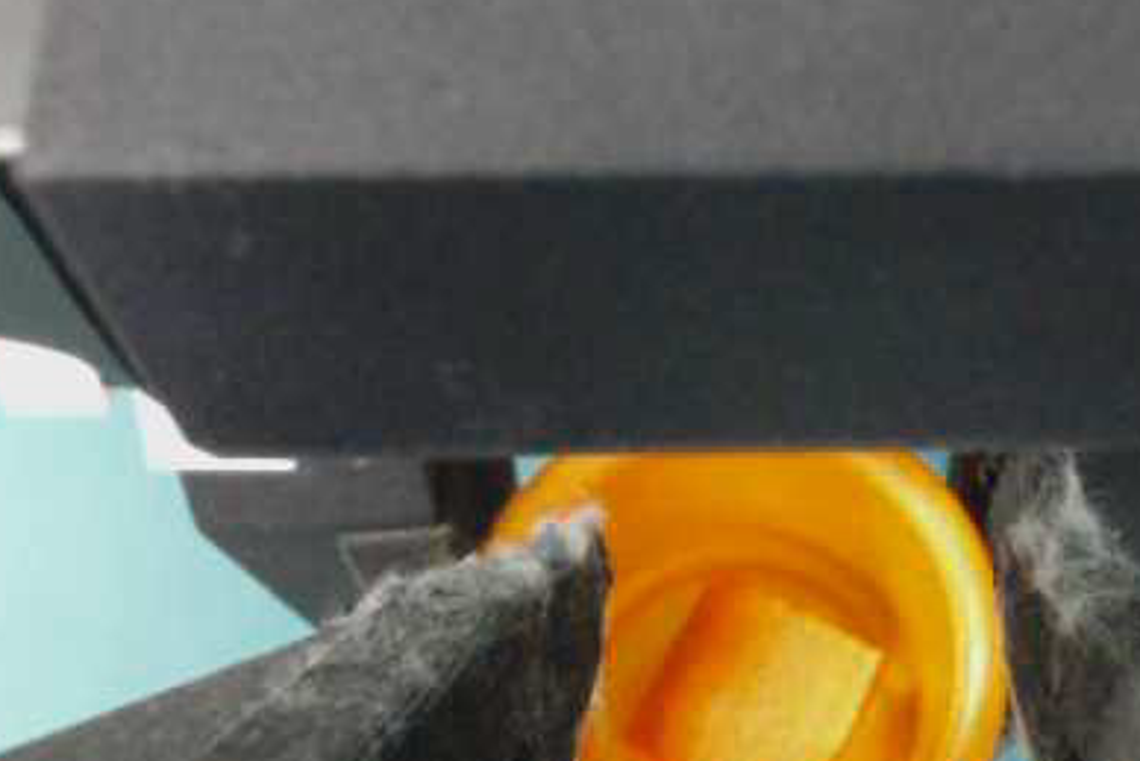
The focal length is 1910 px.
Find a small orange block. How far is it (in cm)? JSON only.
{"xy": [765, 683], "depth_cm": 22.0}
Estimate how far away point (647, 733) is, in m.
0.219
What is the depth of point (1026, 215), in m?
0.071
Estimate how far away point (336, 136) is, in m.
0.066
